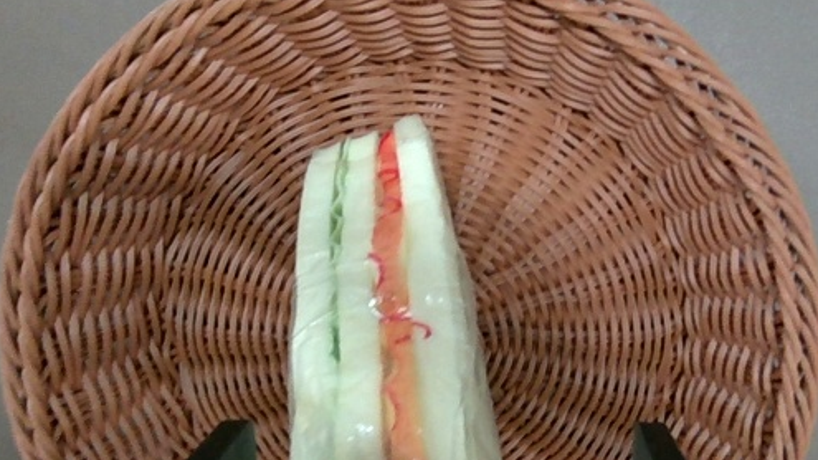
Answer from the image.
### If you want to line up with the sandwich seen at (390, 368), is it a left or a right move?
left

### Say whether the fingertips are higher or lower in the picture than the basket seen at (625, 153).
lower

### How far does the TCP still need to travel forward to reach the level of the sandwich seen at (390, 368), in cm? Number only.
1.6

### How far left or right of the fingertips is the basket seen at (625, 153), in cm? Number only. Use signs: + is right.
6.5

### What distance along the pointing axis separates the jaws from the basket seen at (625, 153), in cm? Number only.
10.8

